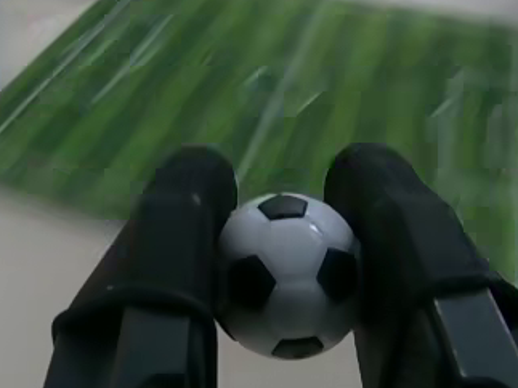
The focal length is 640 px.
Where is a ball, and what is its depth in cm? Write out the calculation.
Pixel: (287, 247)
Edges: (285, 358), (293, 195)
Size in the image = √((293 − 285)² + (358 − 195)²) = 163 px
Physical size ≈ 2.1 cm
Distance = focal length × physical size / size in the image = 640 × 2.1 / 163 = 8.2 cm
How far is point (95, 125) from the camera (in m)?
0.284
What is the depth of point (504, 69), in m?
0.306
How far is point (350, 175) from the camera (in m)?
0.087
